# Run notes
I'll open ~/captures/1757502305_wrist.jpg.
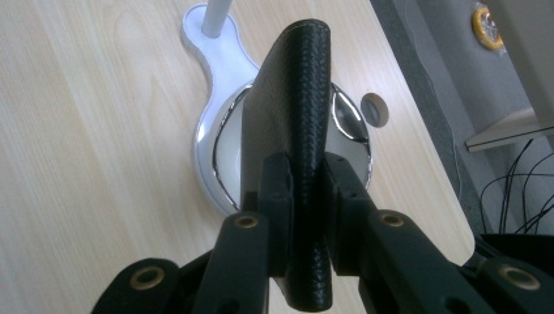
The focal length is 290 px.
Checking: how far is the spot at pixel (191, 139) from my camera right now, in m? The spot at pixel (191, 139) sits about 0.279m away.
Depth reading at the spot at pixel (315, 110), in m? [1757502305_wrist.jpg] Roughly 0.091m from the viewpoint.
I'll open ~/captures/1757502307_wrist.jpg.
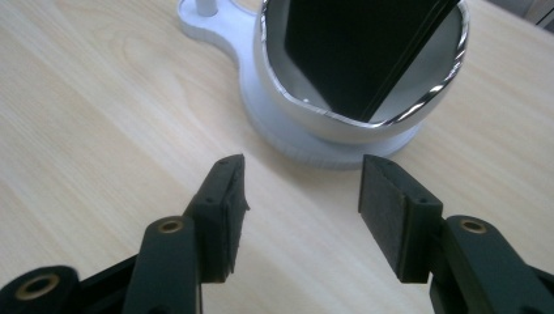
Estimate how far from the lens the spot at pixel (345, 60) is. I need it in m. Close to 0.176m.
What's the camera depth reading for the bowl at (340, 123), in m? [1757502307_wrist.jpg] Depth: 0.167m.
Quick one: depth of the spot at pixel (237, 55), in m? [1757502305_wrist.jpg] 0.304m, roughly.
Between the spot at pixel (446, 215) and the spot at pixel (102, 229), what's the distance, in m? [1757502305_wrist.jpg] I get 0.429m.
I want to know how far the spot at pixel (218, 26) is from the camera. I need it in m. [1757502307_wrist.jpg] About 0.271m.
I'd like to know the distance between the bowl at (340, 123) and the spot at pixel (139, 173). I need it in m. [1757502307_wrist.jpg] Approximately 0.154m.
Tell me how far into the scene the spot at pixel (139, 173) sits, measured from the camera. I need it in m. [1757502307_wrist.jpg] I'd estimate 0.216m.
